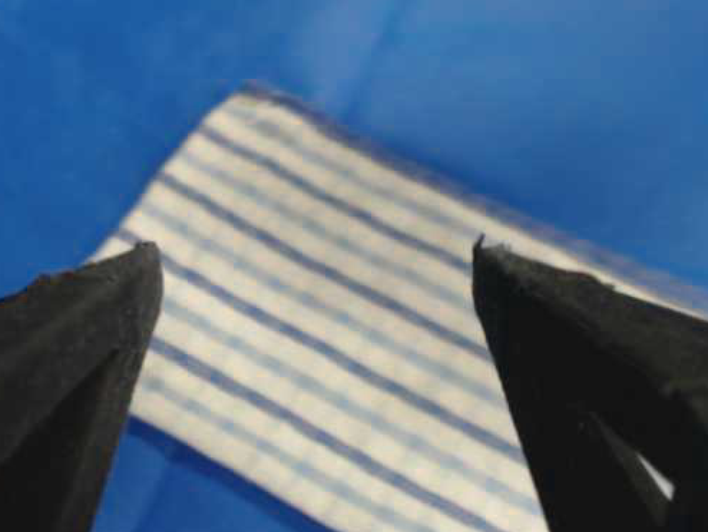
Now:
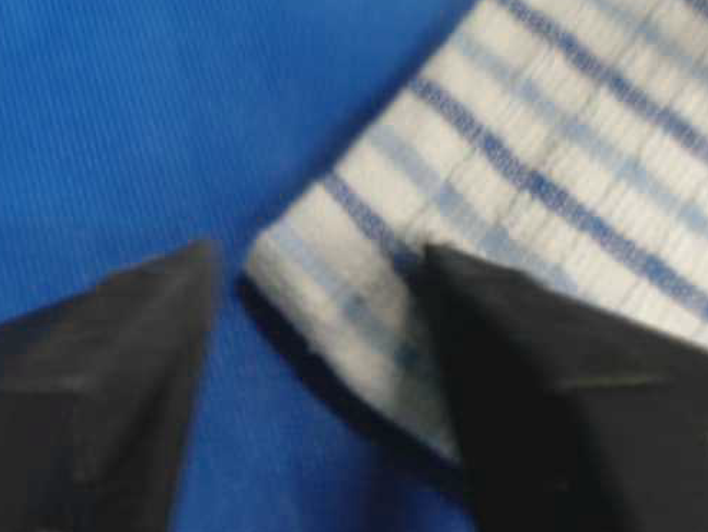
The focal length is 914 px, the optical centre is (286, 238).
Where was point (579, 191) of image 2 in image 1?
[213, 273]
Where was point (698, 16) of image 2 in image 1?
[279, 178]
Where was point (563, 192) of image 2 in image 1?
[205, 275]
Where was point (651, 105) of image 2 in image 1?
[252, 226]
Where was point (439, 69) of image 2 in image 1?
[136, 221]
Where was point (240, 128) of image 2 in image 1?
[30, 264]
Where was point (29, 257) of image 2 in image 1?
out of view
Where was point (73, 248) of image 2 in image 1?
out of view
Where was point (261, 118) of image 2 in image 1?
[41, 258]
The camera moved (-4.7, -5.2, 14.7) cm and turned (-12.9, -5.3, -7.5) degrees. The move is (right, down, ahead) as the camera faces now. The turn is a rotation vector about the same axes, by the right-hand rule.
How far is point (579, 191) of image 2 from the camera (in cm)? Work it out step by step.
Same point in image 1: (213, 273)
Lens distortion: small
Corrected for the turn = (213, 273) rotated by (12.9, 5.3, 7.5) degrees = (307, 61)
Disparity in x = 307 - 579 = -272 px
Pixels from centre = 307 - 286 = 21 px
Depth = (focal length · move right - pixels from centre · move ahead) / disparity = (914 · (-4.7) - 21 · 14.7) / (-272) = (-4295.8 - 308.7) / (-272) = -4604.5 / (-272) = 16.9 cm
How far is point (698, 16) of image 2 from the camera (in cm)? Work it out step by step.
Same point in image 1: (279, 178)
Lens distortion: small
Corrected for the turn = (279, 178) rotated by (12.9, 5.3, 7.5) degrees = (388, -30)
Disparity in x = 388 - 698 = -310 px
Pixels from centre = 388 - 286 = 102 px
Depth = (focal length · move right - pixels from centre · move ahead) / disparity = (914 · (-4.7) - 102 · 14.7) / (-310) = (-4295.8 - 1499.4) / (-310) = -5795.2 / (-310) = 18.7 cm
